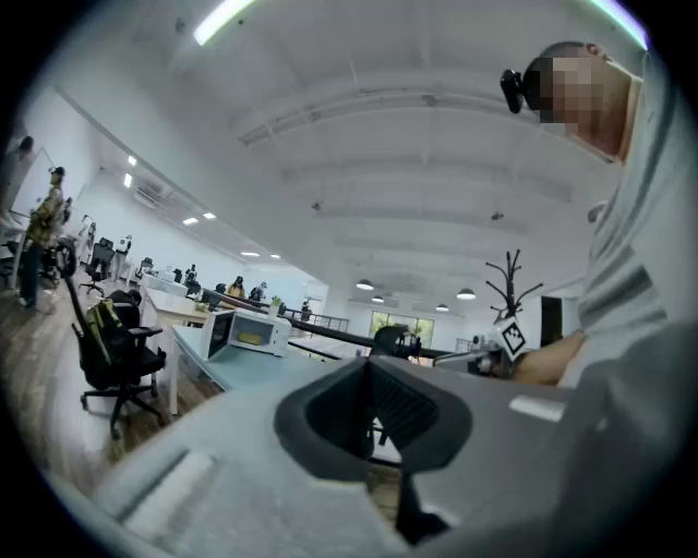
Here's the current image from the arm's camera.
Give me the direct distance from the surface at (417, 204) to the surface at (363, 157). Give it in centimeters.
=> Roughly 161 centimeters in a straight line.
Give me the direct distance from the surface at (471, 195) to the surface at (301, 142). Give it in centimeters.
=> Roughly 347 centimeters in a straight line.
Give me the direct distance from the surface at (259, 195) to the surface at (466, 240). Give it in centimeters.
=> Roughly 522 centimeters in a straight line.
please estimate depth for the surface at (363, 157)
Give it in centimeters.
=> 264 centimeters from the camera.
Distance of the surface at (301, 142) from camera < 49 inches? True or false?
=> False.
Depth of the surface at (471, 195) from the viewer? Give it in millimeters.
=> 2795 millimeters.
